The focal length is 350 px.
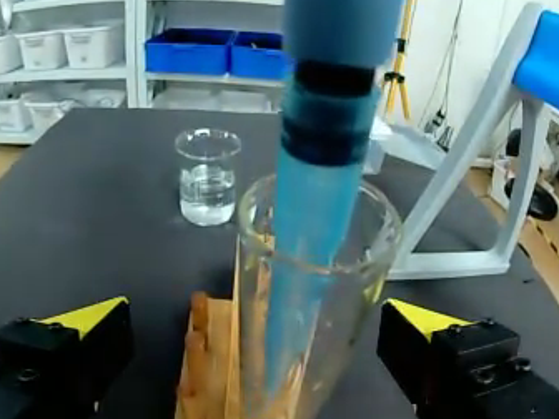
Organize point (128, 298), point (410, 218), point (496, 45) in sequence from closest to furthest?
point (128, 298)
point (410, 218)
point (496, 45)

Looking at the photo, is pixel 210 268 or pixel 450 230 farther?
pixel 450 230

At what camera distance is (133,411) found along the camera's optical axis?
0.629 feet

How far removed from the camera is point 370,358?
25.1 cm

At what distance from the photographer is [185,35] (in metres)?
1.907

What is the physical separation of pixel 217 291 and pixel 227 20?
6.869 feet

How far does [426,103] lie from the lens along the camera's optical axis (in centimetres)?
233.6

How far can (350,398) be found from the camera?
0.729 feet

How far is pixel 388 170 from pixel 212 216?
0.284 metres

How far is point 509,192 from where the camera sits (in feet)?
4.660

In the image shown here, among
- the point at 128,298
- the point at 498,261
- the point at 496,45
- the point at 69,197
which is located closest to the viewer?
the point at 128,298

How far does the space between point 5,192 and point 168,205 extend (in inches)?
8.84

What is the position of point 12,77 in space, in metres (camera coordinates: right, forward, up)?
(-1.555, 1.502, 0.743)

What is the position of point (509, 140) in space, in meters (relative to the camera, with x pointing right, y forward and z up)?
(1.110, 1.397, 0.303)

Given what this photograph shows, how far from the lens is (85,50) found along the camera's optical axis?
150.2 centimetres

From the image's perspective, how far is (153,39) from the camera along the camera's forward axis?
1609mm

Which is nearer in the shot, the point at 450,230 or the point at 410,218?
the point at 410,218

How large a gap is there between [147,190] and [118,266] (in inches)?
5.00

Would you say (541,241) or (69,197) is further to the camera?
(541,241)

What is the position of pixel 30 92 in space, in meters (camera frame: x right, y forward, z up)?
(-1.621, 1.777, 0.738)

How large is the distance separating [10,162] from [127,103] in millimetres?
880

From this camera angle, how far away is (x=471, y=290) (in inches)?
12.45

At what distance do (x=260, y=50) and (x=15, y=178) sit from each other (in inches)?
54.60
